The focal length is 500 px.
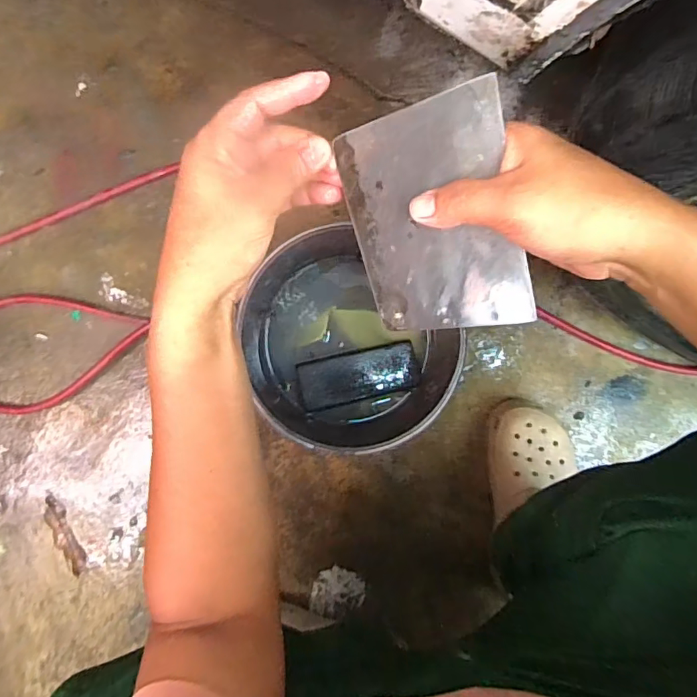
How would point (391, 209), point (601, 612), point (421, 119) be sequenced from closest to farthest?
point (421, 119), point (391, 209), point (601, 612)

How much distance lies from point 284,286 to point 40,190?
0.408 m

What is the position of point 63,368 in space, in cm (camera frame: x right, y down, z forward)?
(-42.1, 2.9, 73.3)

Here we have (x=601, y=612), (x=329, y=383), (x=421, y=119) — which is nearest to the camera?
(x=421, y=119)

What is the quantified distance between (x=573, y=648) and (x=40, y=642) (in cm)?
76.1

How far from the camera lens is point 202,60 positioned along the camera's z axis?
71.3 centimetres

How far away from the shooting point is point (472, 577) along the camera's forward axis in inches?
29.42

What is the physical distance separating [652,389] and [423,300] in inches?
22.67

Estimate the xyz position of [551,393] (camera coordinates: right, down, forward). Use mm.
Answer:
(298, 66, 728)

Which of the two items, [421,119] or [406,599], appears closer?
[421,119]

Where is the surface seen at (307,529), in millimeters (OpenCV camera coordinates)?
(-60, 264, 723)

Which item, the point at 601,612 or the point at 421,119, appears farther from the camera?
the point at 601,612

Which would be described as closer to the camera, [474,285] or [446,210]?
[446,210]

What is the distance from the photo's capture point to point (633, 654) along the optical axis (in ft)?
1.099

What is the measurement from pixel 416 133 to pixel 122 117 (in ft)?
2.056

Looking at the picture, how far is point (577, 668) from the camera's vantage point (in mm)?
364

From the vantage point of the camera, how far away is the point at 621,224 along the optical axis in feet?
0.809

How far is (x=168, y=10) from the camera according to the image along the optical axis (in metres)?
0.673

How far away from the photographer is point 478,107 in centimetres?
26.5

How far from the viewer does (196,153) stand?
0.279m

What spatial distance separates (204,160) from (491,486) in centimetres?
59.7

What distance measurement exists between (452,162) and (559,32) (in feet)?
0.261

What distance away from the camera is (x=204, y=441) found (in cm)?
32.8
